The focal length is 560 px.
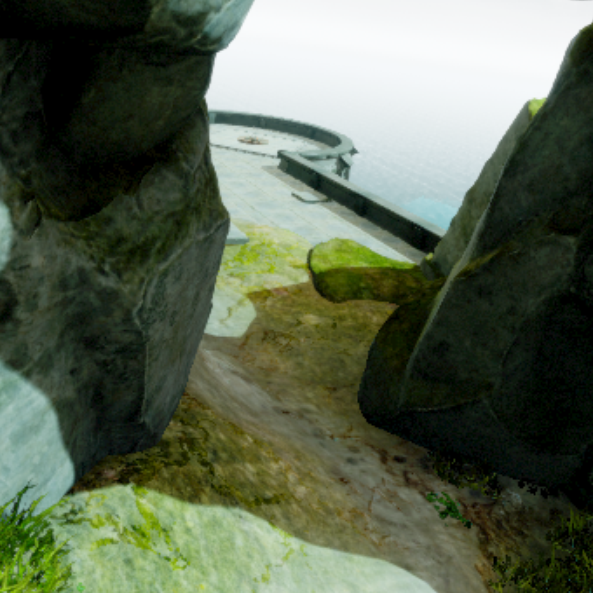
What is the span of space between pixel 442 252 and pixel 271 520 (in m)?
11.4

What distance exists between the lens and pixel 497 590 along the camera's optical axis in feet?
21.9

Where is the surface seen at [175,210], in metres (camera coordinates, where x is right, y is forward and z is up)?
(-0.95, 4.35, 0.69)

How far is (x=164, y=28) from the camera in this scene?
2.34 metres

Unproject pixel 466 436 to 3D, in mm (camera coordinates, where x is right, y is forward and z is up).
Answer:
(2606, 8755, -2114)

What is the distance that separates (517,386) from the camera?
828cm

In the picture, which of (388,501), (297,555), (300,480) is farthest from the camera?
(388,501)

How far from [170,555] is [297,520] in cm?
189

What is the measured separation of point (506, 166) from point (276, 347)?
5.92m

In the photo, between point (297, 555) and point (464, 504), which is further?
point (464, 504)

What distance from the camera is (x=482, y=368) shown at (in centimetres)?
816

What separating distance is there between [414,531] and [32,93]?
6.46 m

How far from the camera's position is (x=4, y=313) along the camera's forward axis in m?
3.19

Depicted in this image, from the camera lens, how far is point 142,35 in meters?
2.35

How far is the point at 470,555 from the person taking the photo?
23.4ft

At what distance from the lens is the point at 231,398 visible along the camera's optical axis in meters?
7.94

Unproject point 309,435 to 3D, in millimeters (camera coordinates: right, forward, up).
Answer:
(196, 8554, -2042)

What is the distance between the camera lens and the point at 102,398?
4429 mm

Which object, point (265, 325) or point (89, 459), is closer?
point (89, 459)

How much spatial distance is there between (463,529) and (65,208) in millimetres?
6567

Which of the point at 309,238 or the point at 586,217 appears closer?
the point at 586,217

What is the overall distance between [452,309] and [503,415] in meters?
1.69

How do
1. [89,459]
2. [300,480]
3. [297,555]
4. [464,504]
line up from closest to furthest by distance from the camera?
[89,459] < [297,555] < [300,480] < [464,504]
